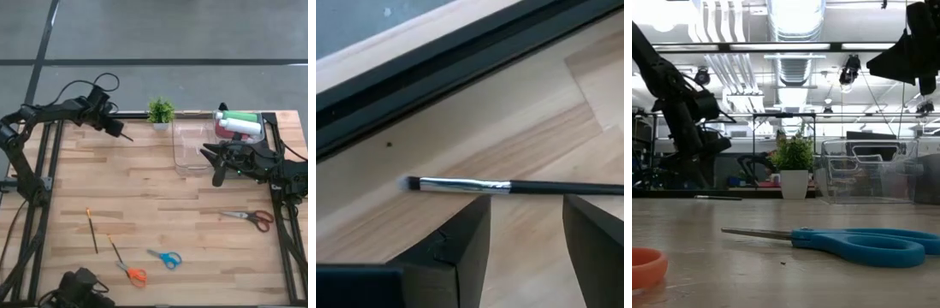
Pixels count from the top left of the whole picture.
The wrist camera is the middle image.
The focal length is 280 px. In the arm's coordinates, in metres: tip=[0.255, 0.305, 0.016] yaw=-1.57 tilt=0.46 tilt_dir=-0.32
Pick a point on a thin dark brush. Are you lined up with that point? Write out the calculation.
Thin dark brush: at (553, 187)
Where the gripper would land: (516, 200)
Error right in the picture ≈ 0.018 m
Error up in the picture ≈ 0.006 m
Picture right, in the arm's axes = (cos(yaw), sin(yaw)) = (cos(-1.57), sin(-1.57)) = (0.001, -1.000)
Picture up, in the arm's axes = (-sin(yaw), cos(yaw)) = (1.000, 0.001)
Move = error right · picture right + error up · picture up = 0.018 · (0.001, -1.000) + 0.006 · (1.000, 0.001) = (0.006, -0.018) m
New position = tip + move = (0.255, 0.305) + (0.006, -0.018) = (0.261, 0.287) m
Length of the move = √(0.006² + (-0.018)²) = 0.019 m
Lined up (within 0.02 m)? 0.019 < 0.02, so yes
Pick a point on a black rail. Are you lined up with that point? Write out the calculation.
Black rail: at (399, 85)
Where the gripper would land: (516, 200)
Error right in the picture ≈ -0.053 m
Error up in the picture ≈ 0.050 m
Picture right, in the arm's axes = (cos(yaw), sin(yaw)) = (cos(-1.57), sin(-1.57)) = (0.001, -1.000)
Picture up, in the arm's axes = (-sin(yaw), cos(yaw)) = (1.000, 0.001)
Move = error right · picture right + error up · picture up = -0.053 · (0.001, -1.000) + 0.050 · (1.000, 0.001) = (0.050, 0.053) m
New position = tip + move = (0.255, 0.305) + (0.050, 0.053) = (0.305, 0.358) m
Length of the move = √(0.050² + 0.053²) = 0.073 m
Lined up (within 0.02 m)? 0.073 ≥ 0.02, so no
